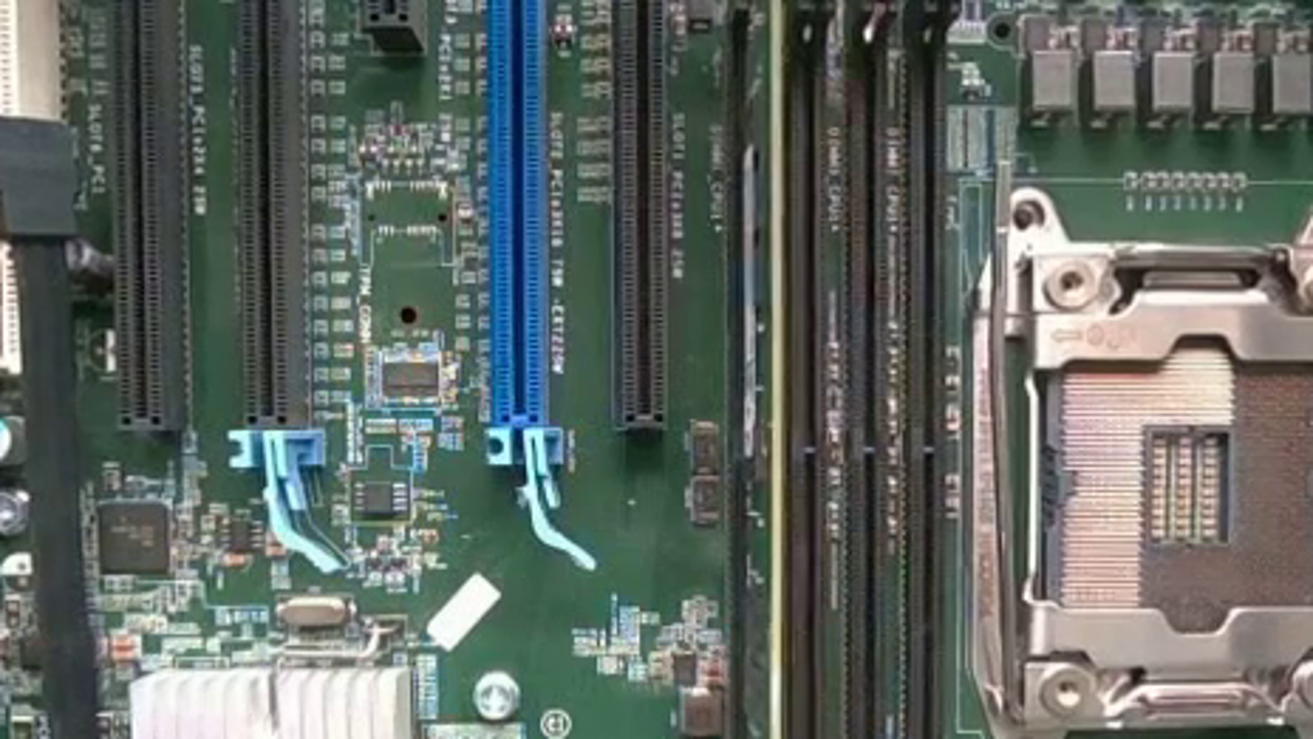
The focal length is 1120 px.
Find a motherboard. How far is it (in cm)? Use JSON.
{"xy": [391, 179], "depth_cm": 19.0}
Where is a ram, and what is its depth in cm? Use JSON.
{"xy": [779, 372], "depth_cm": 18.0}
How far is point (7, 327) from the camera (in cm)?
17.3
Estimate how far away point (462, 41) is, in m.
0.189
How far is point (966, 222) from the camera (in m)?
0.194
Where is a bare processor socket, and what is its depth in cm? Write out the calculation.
Location: (1189, 471)
Opposite edges: (1177, 246), (1190, 730)
Size in pixels = √((1190 - 1177)² + (730 - 246)²) = 484 px
Physical size ≈ 8.4 cm
Depth = focal length · physical size / size in pixels = 1120 · 8.4 / 484 = 19.4 cm
